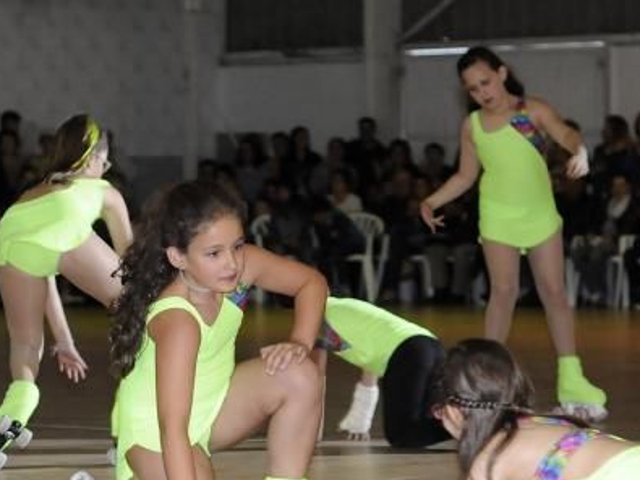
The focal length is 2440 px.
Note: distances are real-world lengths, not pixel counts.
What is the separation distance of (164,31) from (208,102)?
42.5 inches

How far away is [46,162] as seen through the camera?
326 inches

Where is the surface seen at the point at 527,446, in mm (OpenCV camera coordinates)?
(358, 357, 4238)

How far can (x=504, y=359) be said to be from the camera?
14.0 ft

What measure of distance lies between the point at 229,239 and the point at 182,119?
23498 mm

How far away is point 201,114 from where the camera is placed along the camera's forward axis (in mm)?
28588

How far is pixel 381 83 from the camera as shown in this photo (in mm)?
27151

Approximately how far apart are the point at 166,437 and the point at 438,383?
774mm

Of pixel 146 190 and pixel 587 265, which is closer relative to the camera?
pixel 587 265

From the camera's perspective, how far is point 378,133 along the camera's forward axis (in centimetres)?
2709

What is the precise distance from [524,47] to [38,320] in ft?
60.1

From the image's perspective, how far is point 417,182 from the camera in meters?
23.0

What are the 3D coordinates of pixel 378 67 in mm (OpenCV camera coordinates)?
(643, -1909, 27121)

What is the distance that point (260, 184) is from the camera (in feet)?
81.4

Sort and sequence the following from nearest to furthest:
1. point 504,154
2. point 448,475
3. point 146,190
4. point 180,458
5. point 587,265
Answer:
1. point 180,458
2. point 448,475
3. point 504,154
4. point 587,265
5. point 146,190

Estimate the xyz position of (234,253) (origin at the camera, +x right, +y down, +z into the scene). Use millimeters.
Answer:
(-176, 28, 4998)

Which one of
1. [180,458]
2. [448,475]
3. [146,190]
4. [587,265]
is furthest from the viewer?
[146,190]

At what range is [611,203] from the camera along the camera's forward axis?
2207 centimetres

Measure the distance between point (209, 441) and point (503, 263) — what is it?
4.44 m

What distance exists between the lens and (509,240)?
971cm

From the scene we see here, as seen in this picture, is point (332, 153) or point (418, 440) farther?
point (332, 153)

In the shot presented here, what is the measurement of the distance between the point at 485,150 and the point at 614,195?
12.5 meters

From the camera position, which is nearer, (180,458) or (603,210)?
(180,458)
